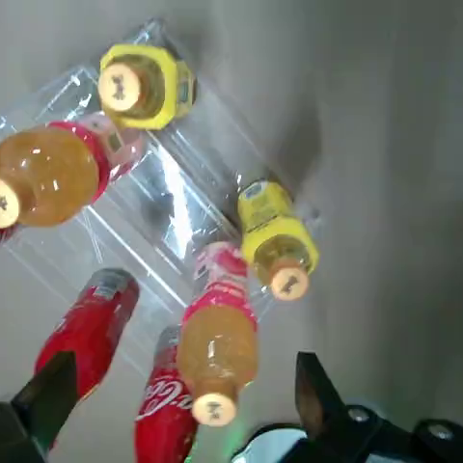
**Relative to the gripper, how far over to the left or right is the colas seen at (93,329)?**
Left 8.4 cm

**What is the forward (approach-axis) distance from the jaw tips to the colas seen at (93,329)?**
12.8 cm

